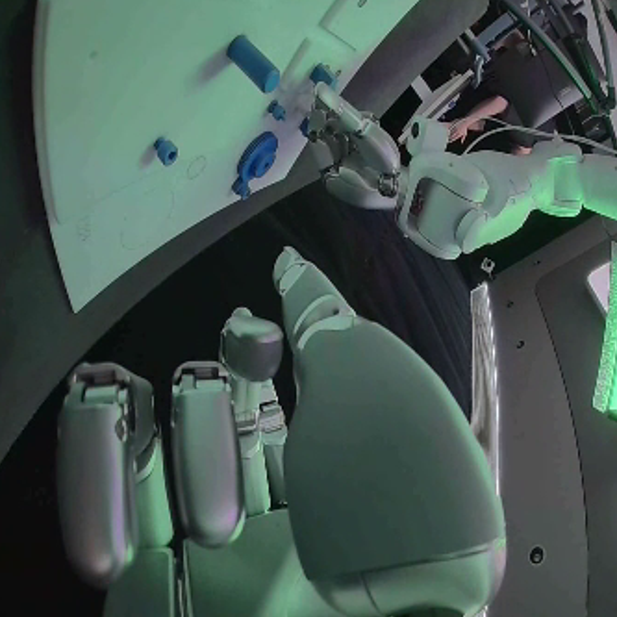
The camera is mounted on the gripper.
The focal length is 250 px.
Along the camera's viewing axis, pixel (484, 395) is 1.520 m out.
Of pixel (232, 110) and pixel (443, 271), the one nearer the lens is pixel (232, 110).
The camera sees pixel (527, 478) at a depth of 0.908 m.
The difference in camera distance, pixel (328, 247) minus pixel (351, 89), is 0.695 m.
